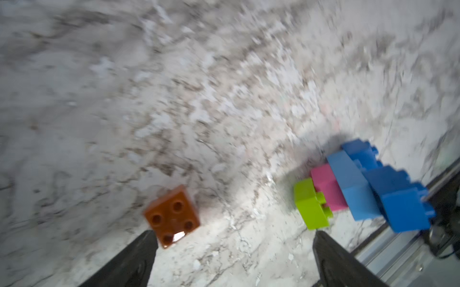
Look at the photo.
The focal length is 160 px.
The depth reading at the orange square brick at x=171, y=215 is 0.12 m.
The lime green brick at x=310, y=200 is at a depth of 0.14 m.
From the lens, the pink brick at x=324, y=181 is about 0.15 m away.
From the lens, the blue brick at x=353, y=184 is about 0.13 m away.
